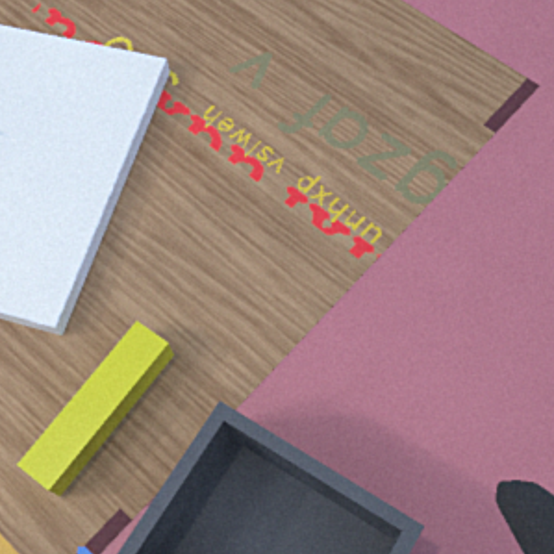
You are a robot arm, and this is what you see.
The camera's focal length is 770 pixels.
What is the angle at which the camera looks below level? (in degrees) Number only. 65
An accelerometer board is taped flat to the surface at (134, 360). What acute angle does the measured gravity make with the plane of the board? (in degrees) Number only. 90
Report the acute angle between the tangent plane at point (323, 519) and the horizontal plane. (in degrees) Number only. 0
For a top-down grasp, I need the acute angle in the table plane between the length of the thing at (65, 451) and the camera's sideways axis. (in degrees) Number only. 54
